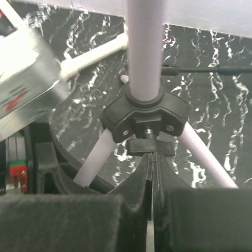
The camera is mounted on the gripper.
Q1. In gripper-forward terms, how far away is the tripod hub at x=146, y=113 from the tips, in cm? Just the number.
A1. 2.0

